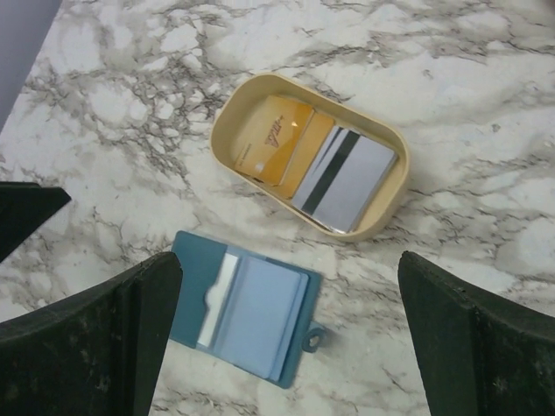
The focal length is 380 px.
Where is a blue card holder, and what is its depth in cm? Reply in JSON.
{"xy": [248, 293], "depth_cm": 35.3}
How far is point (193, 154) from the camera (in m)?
0.423
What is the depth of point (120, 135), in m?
0.470
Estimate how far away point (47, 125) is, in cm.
52.5
